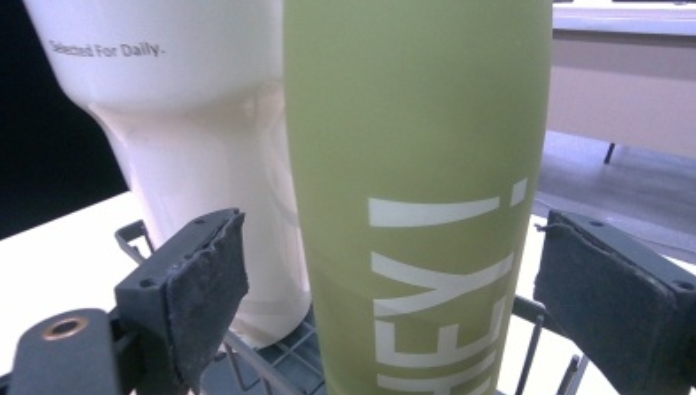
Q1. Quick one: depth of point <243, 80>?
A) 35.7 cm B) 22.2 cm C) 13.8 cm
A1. C

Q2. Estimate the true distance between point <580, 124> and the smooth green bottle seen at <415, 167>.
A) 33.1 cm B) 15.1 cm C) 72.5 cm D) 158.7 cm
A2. D

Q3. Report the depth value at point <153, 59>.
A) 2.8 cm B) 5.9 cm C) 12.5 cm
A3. C

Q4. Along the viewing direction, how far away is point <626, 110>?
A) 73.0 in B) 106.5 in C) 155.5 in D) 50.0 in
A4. D

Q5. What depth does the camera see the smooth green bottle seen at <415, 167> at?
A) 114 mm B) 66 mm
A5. B

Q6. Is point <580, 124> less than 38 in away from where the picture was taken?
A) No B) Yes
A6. A

